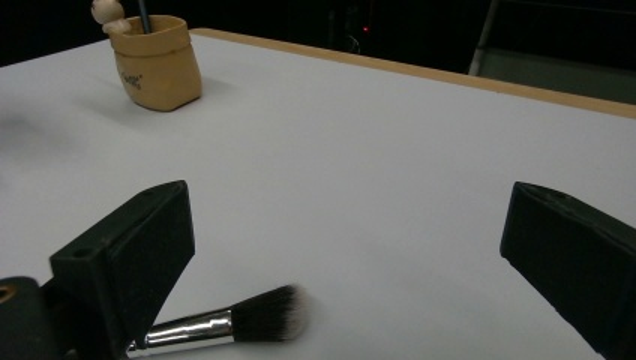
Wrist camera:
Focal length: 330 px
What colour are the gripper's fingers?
Very dark green or black
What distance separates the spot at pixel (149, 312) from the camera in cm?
7.0 cm from the camera.
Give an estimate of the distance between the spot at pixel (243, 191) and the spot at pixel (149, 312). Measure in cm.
approx 16.7 cm
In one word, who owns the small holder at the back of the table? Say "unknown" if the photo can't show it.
Unknown
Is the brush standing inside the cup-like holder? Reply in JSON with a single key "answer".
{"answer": "no"}
